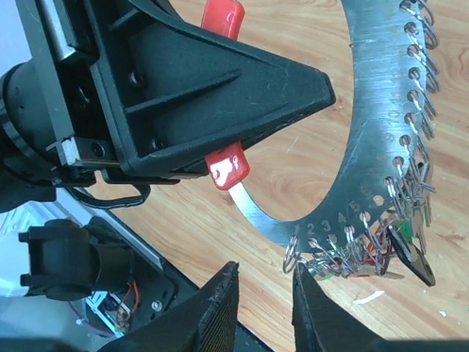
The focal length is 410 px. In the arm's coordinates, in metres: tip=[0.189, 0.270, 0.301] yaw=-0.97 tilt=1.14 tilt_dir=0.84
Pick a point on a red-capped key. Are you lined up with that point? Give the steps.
Red-capped key: at (222, 18)
Going straight down, the gripper lands at: (410, 294)
Gap right in the picture ≈ -0.015 m
Gap up in the picture ≈ 0.104 m
Picture right, in the arm's axes = (cos(yaw), sin(yaw)) = (cos(-0.97), sin(-0.97)) = (0.565, -0.825)
Picture up, in the arm's axes = (-sin(yaw), cos(yaw)) = (0.825, 0.565)
Move = gap right · picture right + gap up · picture up = -0.015 · (0.565, -0.825) + 0.104 · (0.825, 0.565) = (0.077, 0.071) m
Target = tip + move = (0.189, 0.270) + (0.077, 0.071) = (0.266, 0.341) m
Length of the move = √(0.077² + 0.071²) = 0.105 m
Lined up (within 0.02 m)? 0.105 ≥ 0.02, so no
